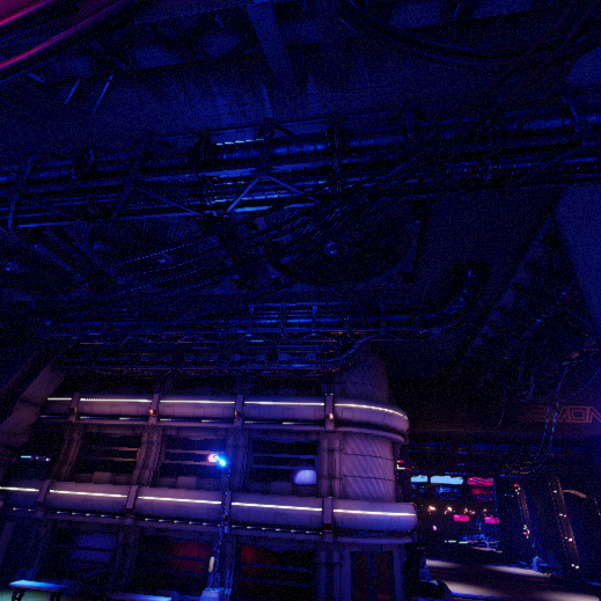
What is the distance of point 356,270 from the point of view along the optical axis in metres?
13.3

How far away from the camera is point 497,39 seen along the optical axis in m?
7.15

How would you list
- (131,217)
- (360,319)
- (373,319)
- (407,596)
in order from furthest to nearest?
(407,596) → (373,319) → (360,319) → (131,217)

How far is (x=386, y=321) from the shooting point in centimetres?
1362

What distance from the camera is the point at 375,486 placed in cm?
1885

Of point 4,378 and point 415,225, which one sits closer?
point 415,225

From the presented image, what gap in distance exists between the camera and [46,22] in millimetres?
3193

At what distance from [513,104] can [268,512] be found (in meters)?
18.8

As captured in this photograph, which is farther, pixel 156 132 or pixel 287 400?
pixel 287 400

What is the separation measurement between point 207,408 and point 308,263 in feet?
36.9

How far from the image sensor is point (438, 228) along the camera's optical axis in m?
12.3

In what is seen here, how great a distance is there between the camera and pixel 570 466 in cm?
2815

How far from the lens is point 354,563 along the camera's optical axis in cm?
1755

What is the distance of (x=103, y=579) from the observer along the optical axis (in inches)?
729

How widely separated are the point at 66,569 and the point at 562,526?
36.0 m

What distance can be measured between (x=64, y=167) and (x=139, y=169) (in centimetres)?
192

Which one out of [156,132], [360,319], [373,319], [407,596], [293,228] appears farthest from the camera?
[407,596]

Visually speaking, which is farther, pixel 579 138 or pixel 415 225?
pixel 415 225

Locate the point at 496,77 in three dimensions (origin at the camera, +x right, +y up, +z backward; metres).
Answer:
(4.18, 4.79, -7.79)

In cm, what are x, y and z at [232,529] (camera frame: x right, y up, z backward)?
(-321, -1070, -1775)

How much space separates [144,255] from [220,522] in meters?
18.5

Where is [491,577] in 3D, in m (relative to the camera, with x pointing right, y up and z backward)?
(14.90, -21.55, -29.89)

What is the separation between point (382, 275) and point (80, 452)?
66.0 ft
